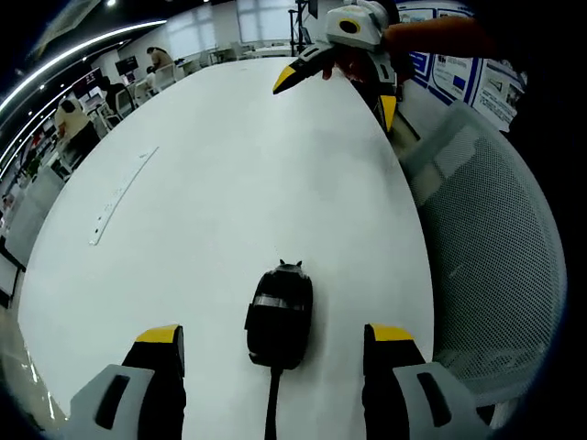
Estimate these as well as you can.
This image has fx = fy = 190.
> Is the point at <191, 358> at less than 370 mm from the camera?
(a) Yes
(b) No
a
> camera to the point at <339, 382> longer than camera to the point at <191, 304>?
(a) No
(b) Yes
a
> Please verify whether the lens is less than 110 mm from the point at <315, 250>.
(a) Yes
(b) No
b
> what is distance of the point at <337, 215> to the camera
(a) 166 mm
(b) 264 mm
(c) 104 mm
b
